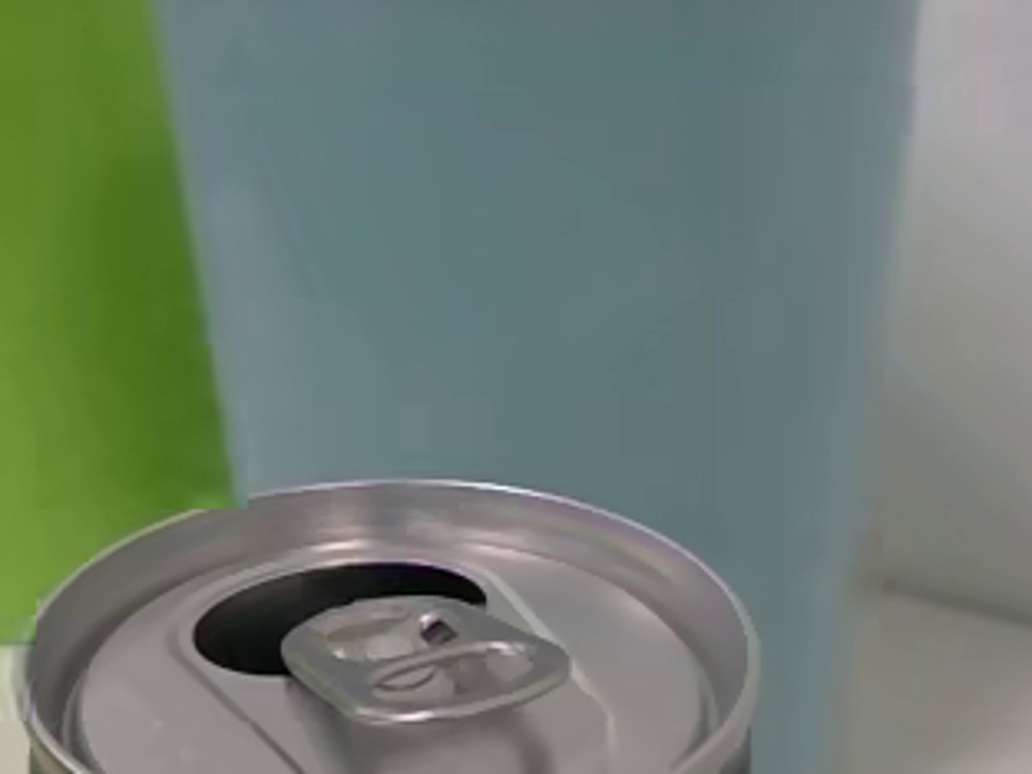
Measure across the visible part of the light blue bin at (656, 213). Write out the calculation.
True span ~ 13.6 cm
Opposite edges: (228, 427), (879, 387)
Span in the image = sqrt((879 - 228)**2 + (427 - 387)**2) = 652 px
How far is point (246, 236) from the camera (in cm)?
24.4
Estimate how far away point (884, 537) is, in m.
0.428
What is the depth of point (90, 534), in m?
0.428
